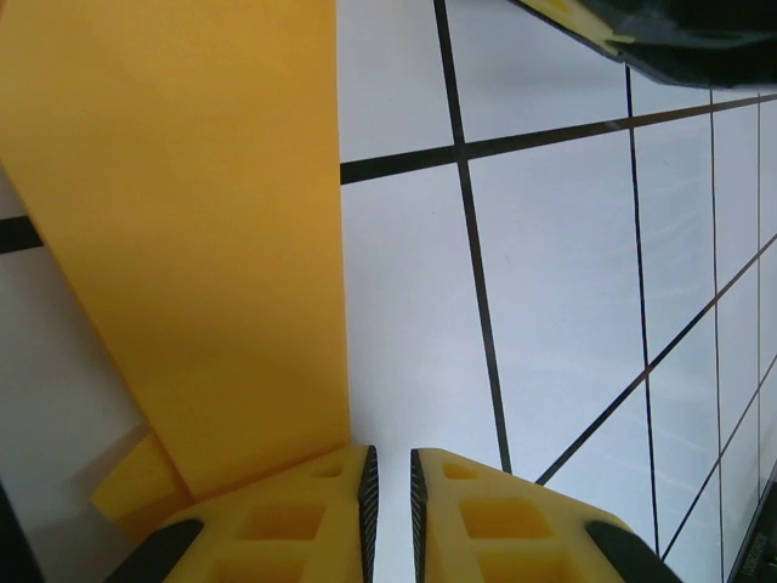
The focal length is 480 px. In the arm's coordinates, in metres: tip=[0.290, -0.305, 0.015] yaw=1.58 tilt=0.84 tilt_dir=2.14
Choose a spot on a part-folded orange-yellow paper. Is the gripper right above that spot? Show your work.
Part-folded orange-yellow paper: at (168, 126)
Going straight down, the gripper lands at: (368, 458)
Offset right in the picture ≈ -0.039 m
Offset up in the picture ≈ 0.059 m
Picture right, in the arm's axes = (cos(yaw), sin(yaw)) = (cos(1.58), sin(1.58)) = (-0.009, 1.000)
Picture up, in the arm's axes = (-sin(yaw), cos(yaw)) = (-1.000, -0.009)
Move = offset right × picture right + offset up × picture up = -0.039 × (-0.009, 1.000) + 0.059 × (-1.000, -0.009) = (-0.059, -0.040) m
New position = tip + move = (0.290, -0.305) + (-0.059, -0.040) = (0.231, -0.345) m
Distance to move = √((-0.059)² + (-0.040)²) = 0.071 m
Lined up (within 0.02 m)? 0.071 ≥ 0.02, so no
